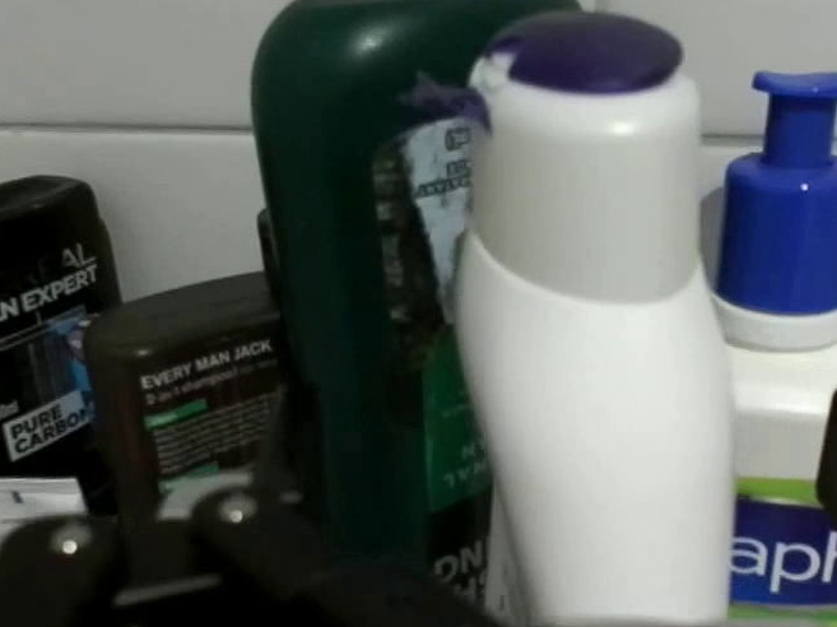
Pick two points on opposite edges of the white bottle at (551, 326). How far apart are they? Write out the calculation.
Physical size: about 3.7 cm
Endpoints: (458, 337), (712, 308)
Size in the image = sqrt((712 - 458)^2 + (337 - 308)^2) = 256 px
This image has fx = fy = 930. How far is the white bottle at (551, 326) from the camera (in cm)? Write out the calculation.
Distance from the camera = focal length * physical size / size in the image = 930 * 3.7 / 256 = 13.4 cm
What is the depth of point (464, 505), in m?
0.238
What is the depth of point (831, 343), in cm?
21.6
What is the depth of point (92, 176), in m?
0.323
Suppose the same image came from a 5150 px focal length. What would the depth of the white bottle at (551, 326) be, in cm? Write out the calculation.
Distance from the camera = focal length * physical size / size in the image = 5150 * 3.7 / 256 = 74.4 cm
